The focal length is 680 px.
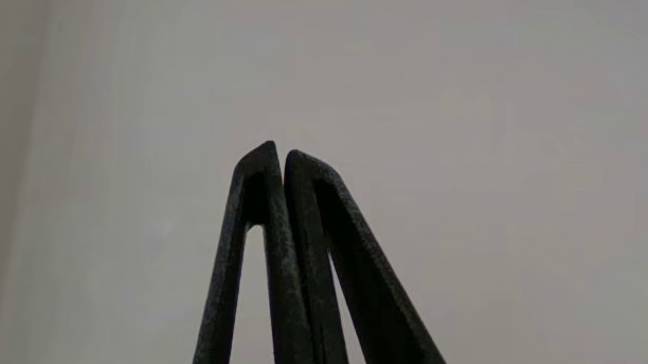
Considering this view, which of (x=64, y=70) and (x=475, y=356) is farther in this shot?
(x=64, y=70)

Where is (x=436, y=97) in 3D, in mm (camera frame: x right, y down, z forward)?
(44, -33, 280)

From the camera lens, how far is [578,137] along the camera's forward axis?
27.2cm

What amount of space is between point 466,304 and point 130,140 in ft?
0.44

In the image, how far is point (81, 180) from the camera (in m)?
0.24

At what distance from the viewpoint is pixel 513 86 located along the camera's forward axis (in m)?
0.29

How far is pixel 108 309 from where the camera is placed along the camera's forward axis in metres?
0.21

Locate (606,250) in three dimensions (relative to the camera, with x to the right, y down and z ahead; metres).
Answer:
(0.094, 0.023, 0.242)

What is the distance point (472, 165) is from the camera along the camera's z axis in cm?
25.9

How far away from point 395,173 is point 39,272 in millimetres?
130

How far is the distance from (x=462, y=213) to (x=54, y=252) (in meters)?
0.14

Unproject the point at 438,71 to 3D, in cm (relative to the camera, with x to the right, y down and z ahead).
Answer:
(4.6, -4.5, 28.9)

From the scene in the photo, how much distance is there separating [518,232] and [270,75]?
11.4 cm

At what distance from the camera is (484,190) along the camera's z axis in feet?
0.83

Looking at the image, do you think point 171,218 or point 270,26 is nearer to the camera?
point 171,218

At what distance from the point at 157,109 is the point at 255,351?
0.11 meters

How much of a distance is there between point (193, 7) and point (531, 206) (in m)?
0.17

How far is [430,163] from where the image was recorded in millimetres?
258

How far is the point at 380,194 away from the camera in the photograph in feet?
0.81

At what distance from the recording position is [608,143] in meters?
0.27
